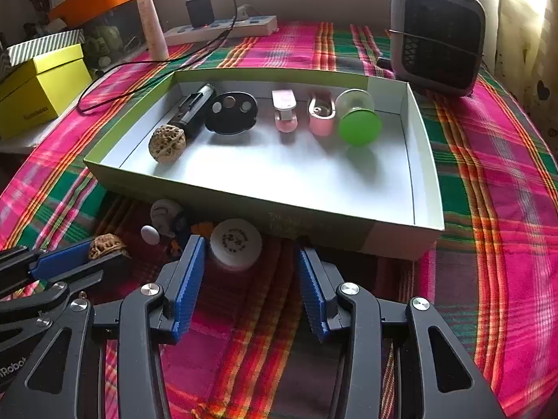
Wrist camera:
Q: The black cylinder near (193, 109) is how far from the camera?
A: around 21.0 cm
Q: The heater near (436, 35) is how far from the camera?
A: around 16.8 cm
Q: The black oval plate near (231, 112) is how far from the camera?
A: around 20.2 cm
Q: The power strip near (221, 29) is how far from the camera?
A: around 40.8 cm
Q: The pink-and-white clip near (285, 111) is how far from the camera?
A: around 19.0 cm
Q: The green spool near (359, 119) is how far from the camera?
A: around 15.8 cm
